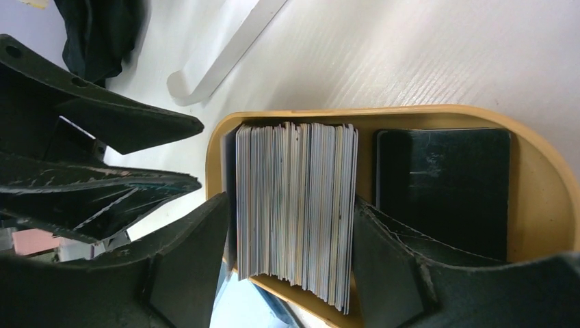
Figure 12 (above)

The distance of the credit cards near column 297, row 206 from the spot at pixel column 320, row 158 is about 0.03 m.
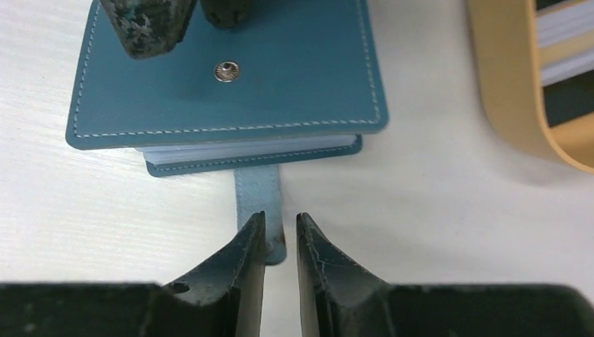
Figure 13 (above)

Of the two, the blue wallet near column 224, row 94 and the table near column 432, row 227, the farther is the table.
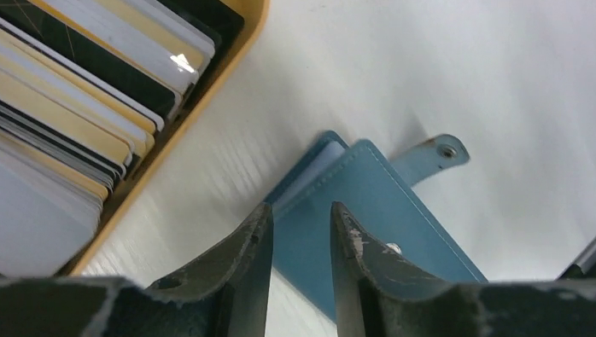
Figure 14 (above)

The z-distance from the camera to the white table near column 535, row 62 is 0.27 m.
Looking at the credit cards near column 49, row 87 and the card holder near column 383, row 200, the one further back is the card holder.
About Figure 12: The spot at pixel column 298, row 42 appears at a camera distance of 0.20 m.
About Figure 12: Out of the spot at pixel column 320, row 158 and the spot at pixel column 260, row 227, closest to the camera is the spot at pixel column 320, row 158.
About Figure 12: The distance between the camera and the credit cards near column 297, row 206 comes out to 0.15 m.
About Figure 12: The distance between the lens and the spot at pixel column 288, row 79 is 0.21 m.
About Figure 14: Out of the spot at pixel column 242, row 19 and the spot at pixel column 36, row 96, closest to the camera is the spot at pixel column 36, row 96.
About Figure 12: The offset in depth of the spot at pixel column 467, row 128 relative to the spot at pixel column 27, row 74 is -0.05 m.
